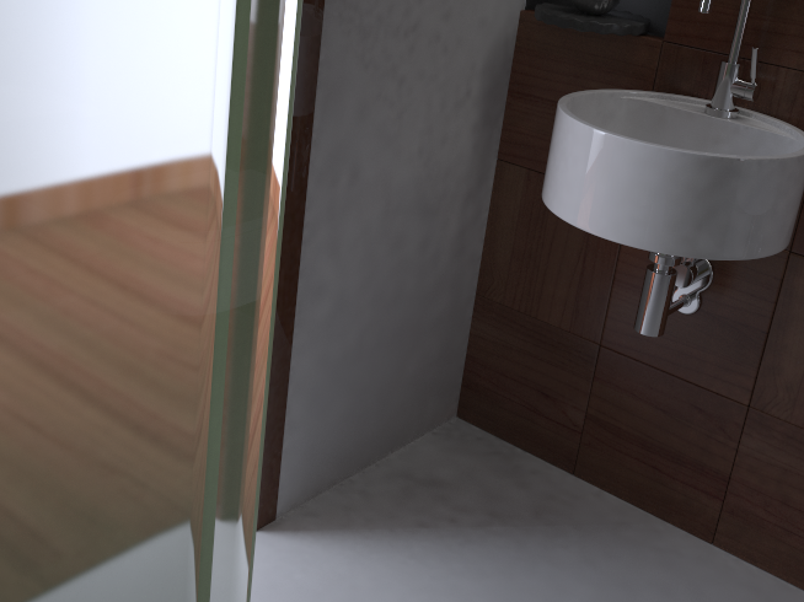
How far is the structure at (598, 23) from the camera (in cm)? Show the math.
Edges: (534, 14), (648, 26)
True size ≈ 22.3 cm
Apparent size = √((648 - 534)² + (26 - 14)²) = 115 px
Focal length ≈ 1090 px
Depth = focal length · true size / apparent size = 1090 · 22.3 / 115 = 211.4 cm
